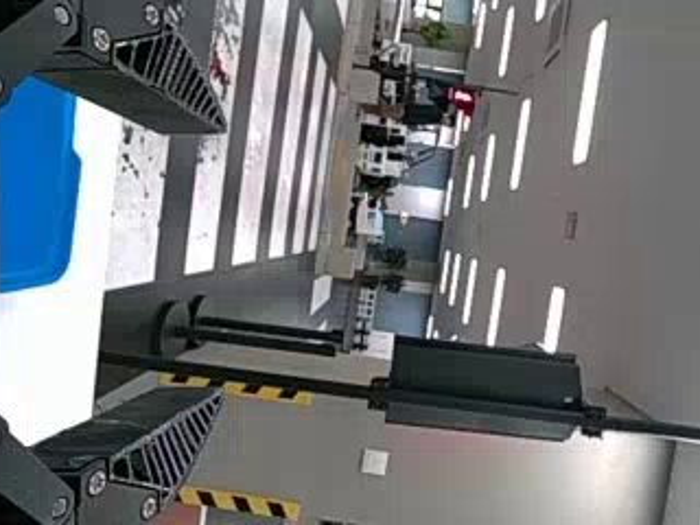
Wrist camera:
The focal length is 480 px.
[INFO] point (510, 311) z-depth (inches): 215.8
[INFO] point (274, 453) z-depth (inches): 94.7
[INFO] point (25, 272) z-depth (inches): 16.8
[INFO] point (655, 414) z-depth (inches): 94.5
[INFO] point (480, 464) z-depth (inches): 90.6
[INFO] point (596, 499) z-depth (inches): 88.5
